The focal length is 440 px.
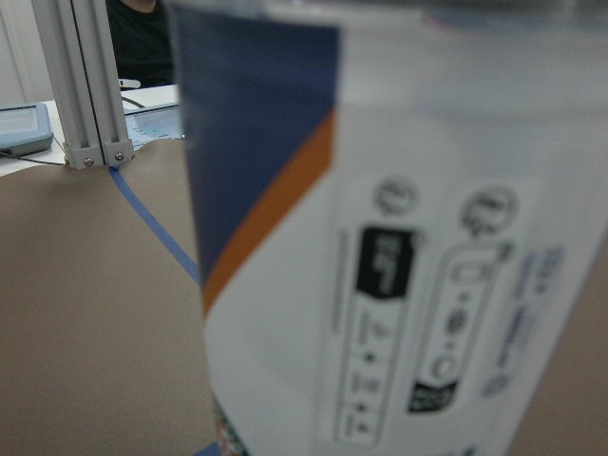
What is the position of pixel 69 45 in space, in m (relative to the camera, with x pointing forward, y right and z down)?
(0.423, -0.226, -0.178)

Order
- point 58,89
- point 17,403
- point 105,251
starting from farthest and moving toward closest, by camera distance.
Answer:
point 58,89 → point 105,251 → point 17,403

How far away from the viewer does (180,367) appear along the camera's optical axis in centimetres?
26.4

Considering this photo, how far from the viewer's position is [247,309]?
66mm

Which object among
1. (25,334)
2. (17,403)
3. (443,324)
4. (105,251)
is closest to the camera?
(443,324)

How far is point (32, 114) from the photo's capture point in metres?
0.869

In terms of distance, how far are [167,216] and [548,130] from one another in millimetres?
393

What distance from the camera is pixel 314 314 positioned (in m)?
0.058

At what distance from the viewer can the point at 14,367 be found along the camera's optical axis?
25.9 centimetres

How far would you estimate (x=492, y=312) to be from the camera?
0.055m

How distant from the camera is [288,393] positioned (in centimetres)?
6.9

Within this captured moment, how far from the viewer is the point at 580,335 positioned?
30.0cm

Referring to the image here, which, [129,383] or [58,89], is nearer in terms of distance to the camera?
[129,383]

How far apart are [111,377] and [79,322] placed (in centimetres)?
5.8

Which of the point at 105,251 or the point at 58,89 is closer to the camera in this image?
the point at 105,251

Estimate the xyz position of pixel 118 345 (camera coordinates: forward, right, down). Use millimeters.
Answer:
(277, -117, 73)

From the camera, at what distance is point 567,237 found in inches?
5.12

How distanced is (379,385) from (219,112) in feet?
0.138

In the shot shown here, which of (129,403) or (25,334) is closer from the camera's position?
(129,403)

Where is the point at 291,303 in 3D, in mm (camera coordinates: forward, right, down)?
(59, -2, 10)

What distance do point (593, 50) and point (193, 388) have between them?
24.0 centimetres

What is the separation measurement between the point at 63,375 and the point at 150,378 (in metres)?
0.051

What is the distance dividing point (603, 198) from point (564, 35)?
0.174 ft
